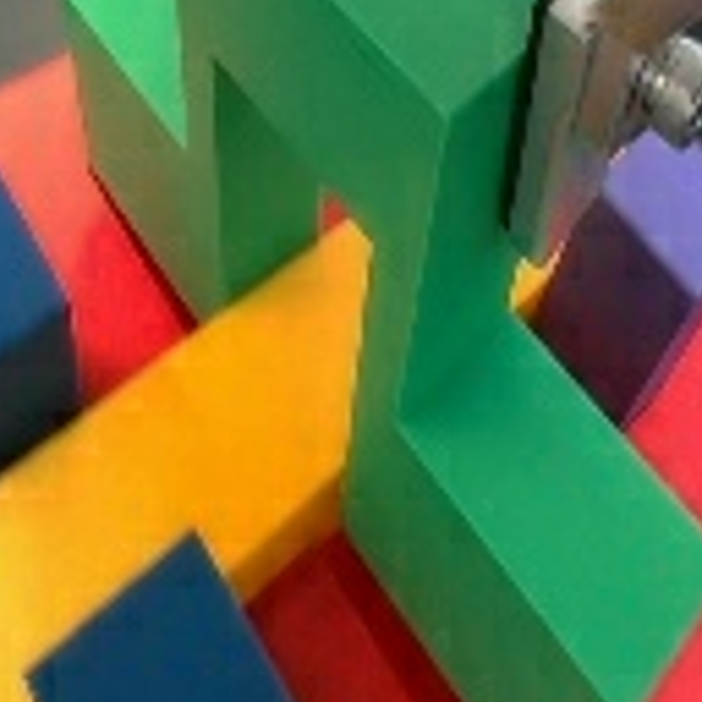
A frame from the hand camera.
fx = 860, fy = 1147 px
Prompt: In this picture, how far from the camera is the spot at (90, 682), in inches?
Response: 5.1 inches.

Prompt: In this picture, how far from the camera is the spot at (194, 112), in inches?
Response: 6.2 inches.

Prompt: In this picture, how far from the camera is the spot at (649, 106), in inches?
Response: 4.0 inches.

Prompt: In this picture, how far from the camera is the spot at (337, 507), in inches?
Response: 7.6 inches.

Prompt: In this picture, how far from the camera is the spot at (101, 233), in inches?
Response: 9.0 inches.

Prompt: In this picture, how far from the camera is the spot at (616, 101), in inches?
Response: 4.0 inches.

